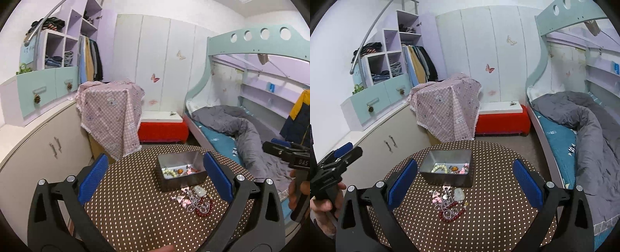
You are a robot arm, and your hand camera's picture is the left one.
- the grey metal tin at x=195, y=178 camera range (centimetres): 29
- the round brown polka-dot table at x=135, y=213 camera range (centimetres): 22
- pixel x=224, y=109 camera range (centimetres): 150
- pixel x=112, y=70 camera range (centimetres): 147
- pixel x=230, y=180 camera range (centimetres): 6
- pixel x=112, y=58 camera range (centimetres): 137
